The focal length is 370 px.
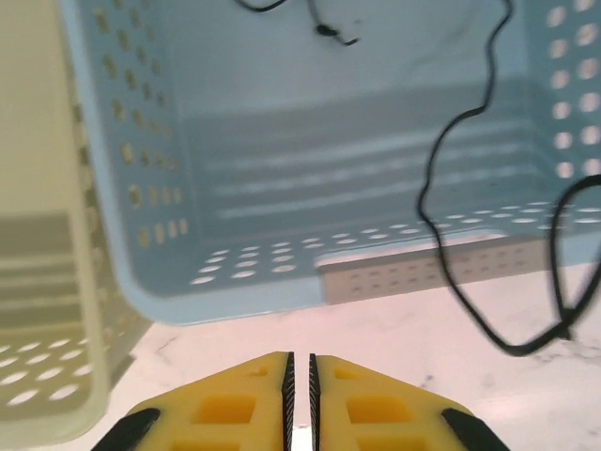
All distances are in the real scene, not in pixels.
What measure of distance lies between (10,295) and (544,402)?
0.313 metres

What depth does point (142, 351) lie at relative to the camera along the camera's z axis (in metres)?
0.207

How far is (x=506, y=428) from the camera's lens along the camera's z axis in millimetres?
223

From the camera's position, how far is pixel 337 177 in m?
0.200

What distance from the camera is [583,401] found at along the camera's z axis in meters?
0.224

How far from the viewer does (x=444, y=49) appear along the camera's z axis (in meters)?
0.196

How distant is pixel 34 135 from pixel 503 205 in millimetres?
251

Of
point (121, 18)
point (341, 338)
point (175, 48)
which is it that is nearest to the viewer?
point (121, 18)

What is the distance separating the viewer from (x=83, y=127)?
0.375 ft

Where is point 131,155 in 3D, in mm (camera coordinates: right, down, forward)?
(-61, -26, 133)

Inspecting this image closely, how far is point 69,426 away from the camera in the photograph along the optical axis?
0.124 m

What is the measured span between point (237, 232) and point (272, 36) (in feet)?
0.340

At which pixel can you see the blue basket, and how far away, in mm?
[310,160], 198 mm

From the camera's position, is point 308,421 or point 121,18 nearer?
point 121,18

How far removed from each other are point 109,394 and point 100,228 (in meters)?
0.056

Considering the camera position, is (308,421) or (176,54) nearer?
(176,54)

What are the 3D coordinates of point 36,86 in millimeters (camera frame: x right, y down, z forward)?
(-135, -72, 188)

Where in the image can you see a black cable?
[440, 246]

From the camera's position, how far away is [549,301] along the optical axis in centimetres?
21.7
